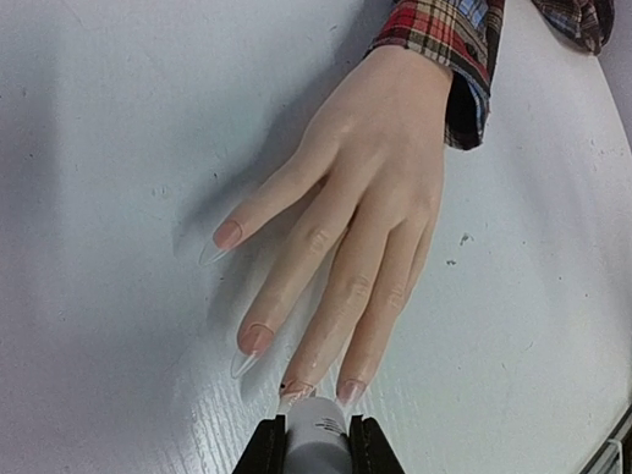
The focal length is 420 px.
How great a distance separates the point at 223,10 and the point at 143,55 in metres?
0.053

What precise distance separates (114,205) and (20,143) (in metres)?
0.050

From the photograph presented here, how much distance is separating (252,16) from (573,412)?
0.375 m

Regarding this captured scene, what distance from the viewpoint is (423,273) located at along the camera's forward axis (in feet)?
0.731

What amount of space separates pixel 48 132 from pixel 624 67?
67.8cm

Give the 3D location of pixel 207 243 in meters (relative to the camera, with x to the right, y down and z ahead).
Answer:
(-0.045, 0.003, 0.170)

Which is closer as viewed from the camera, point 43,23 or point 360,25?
point 43,23

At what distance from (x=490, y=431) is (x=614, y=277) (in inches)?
9.82

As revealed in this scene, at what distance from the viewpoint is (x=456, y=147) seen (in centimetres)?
23.8

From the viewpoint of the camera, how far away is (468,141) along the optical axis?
0.763 feet

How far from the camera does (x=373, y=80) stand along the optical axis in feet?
0.591

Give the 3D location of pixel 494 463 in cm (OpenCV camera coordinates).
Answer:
(11.6, 14.9, 22.8)

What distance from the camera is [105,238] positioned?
150 millimetres

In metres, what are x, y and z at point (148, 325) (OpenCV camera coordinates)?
(-0.066, 0.035, 0.152)

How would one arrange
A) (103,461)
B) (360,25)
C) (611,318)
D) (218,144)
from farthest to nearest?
(611,318)
(360,25)
(218,144)
(103,461)

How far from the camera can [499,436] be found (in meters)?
0.233

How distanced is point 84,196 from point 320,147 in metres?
0.097

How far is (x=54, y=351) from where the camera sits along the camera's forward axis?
13.2cm

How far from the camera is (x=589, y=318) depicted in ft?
1.032

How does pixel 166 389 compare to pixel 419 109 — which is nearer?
pixel 166 389

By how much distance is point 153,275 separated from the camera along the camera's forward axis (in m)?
0.157

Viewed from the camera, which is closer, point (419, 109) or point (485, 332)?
point (419, 109)

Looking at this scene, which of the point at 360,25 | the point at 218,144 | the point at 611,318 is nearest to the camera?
the point at 218,144
